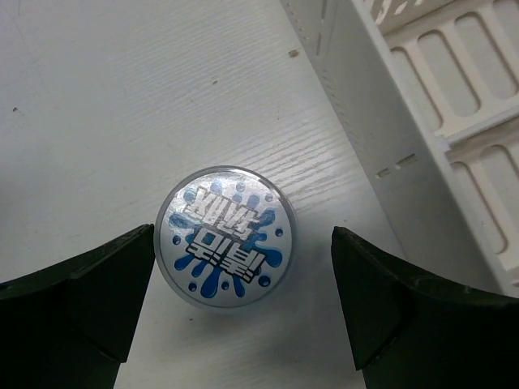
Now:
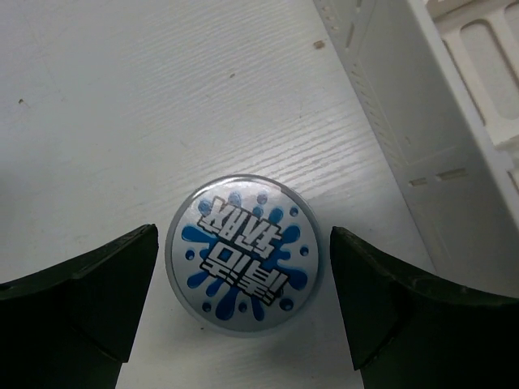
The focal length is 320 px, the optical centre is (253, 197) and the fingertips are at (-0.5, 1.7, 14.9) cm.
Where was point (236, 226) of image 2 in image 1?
[218, 212]
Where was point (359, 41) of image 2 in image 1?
[326, 49]
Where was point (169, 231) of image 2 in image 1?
[157, 219]
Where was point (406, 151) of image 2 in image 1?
[371, 145]
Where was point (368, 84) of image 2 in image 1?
[336, 87]
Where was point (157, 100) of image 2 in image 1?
[145, 106]
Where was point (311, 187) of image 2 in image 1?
[290, 183]
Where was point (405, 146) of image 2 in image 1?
[370, 141]
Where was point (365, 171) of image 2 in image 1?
[338, 166]
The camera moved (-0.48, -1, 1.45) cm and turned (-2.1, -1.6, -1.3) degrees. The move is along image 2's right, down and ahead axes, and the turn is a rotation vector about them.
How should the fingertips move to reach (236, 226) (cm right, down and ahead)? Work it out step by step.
Match in image 1: (218, 212)
Lens distortion: small
With the camera's turn undone = (218, 212) rotated by (2.1, 1.6, 1.3) degrees = (227, 200)
Parallax in y = 200 - 226 = -26 px
Pixels from centre = 200 - 197 = 3 px
Depth = (focal length * move down - pixels from centre * move ahead) / parallax = (320 * (-1) - 3 * 1.45) / (-26) = (-320 - 4.35) / (-26) = -324.35 / (-26) = 12.5 cm
Right of the camera = (x - centre x) * depth / focal length = (236 - 253) * 12.5 / 320 = -0.7 cm
Down from the camera = (y - centre y) * depth / focal length = (226 - 197) * 12.5 / 320 = 1.1 cm
Offset = (right, down, depth) - fingertips = (-0.7, 1.1, 12.5) - (-0.5, 1.7, 14.9) = (-0.2, -0.6, -2.4) cm
Between the fingers? no
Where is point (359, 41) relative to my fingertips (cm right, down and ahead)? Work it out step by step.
Match in image 1: (326, 49)
Lens distortion: small
With the camera's turn undone = (326, 49) rotated by (2.1, 1.6, 1.3) degrees = (340, 35)
Parallax in x = 340 - 359 = -19 px
Pixels from centre = 340 - 253 = 87 px
Depth = (focal length * move right - pixels from centre * move ahead) / parallax = (320 * (-0.48) - 87 * 1.45) / (-19) = (-153.6 - 126.15) / (-19) = -279.75 / (-19) = 14.7 cm
Right of the camera = (x - centre x) * depth / focal length = (359 - 253) * 14.7 / 320 = 4.9 cm
Down from the camera = (y - centre y) * depth / focal length = (41 - 197) * 14.7 / 320 = -7.2 cm
Offset = (right, down, depth) - fingertips = (4.9, -7.2, 14.7) - (-0.5, 1.7, 14.9) = (5.4, -8.9, -0.2) cm
Between the fingers? no
